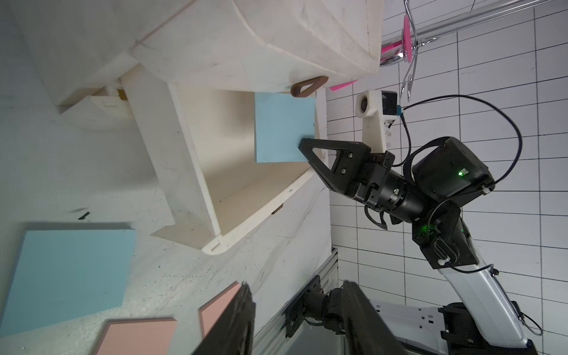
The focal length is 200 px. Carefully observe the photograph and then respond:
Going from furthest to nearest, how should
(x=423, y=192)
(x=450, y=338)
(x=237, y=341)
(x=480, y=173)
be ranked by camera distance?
1. (x=450, y=338)
2. (x=423, y=192)
3. (x=480, y=173)
4. (x=237, y=341)

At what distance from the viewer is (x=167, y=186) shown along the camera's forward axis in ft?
0.590

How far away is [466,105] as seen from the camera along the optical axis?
2.041 feet

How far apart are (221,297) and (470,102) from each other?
0.836 metres

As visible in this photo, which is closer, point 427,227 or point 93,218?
point 93,218

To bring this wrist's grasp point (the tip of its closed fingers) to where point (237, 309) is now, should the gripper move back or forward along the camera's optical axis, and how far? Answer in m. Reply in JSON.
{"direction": "back", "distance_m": 0.023}

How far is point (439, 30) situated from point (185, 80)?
0.818 meters

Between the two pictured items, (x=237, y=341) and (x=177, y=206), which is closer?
(x=237, y=341)

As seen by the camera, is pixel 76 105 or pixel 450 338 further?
pixel 450 338

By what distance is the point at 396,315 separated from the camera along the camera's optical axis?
0.437 metres

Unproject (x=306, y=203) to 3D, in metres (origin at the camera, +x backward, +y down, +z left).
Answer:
(-0.628, 0.074, -0.042)

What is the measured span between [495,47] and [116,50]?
89.1cm

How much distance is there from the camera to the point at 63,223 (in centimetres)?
18.8

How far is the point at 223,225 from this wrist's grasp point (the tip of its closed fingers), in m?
0.117

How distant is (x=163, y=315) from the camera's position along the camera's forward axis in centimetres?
26.4

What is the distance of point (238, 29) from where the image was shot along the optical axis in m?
0.084

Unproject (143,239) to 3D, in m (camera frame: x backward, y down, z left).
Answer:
(-0.245, 0.071, 0.185)

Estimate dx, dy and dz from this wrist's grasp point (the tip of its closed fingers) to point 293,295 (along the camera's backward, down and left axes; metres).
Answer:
(-0.465, 0.261, -0.001)

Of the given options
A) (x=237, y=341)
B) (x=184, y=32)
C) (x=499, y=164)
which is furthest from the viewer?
(x=499, y=164)

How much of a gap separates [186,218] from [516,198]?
0.840 m

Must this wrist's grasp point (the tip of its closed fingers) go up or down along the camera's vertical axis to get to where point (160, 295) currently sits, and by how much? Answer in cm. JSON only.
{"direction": "down", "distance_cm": 9.3}

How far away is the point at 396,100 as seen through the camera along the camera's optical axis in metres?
0.231

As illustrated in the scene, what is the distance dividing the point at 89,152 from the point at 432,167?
14.51 inches

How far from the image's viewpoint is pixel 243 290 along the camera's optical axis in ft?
0.274

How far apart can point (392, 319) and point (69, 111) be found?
1.965 feet

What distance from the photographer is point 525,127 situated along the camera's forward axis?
56.0 centimetres

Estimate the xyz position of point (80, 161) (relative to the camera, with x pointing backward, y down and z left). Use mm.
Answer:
(-198, -15, 213)
